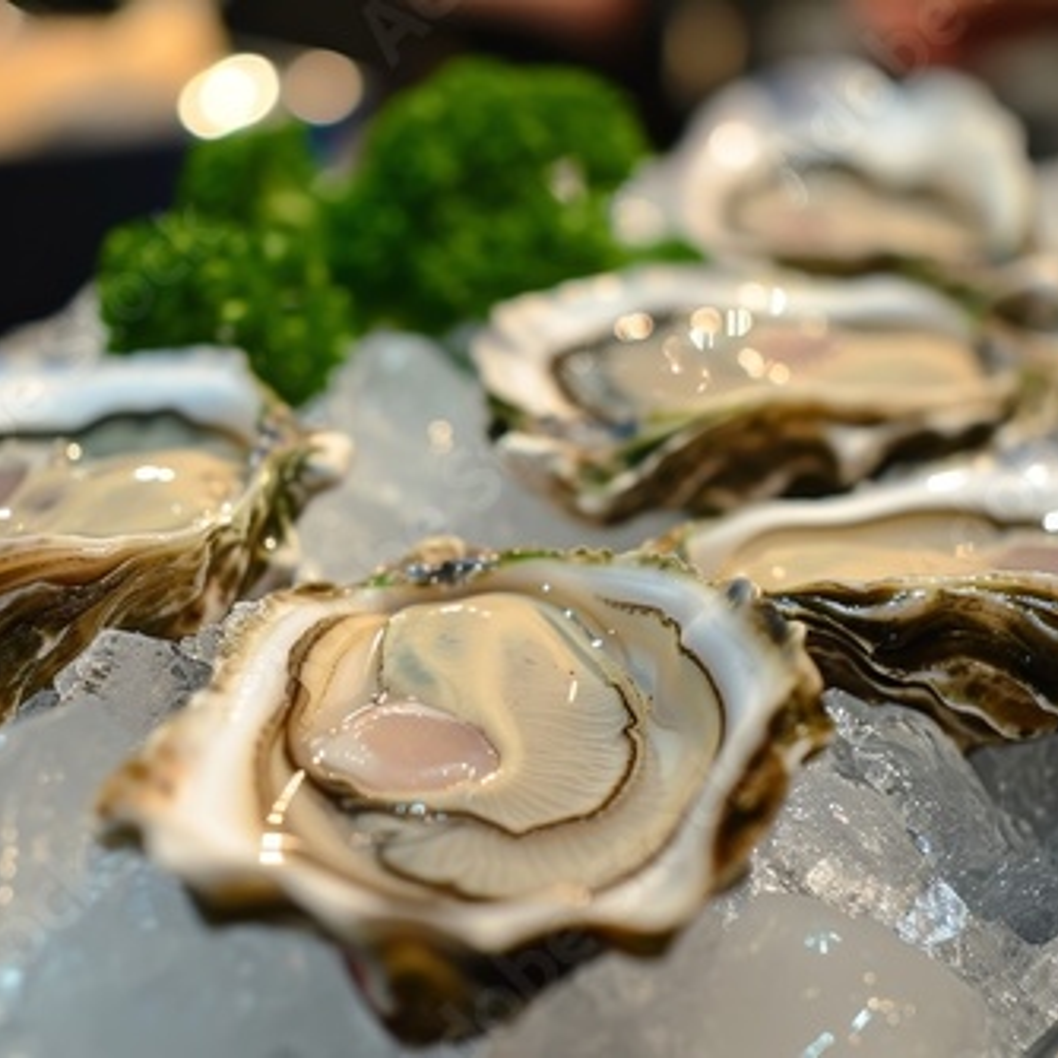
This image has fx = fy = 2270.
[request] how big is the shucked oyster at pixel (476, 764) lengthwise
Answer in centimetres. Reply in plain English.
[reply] Maybe 8.5cm.
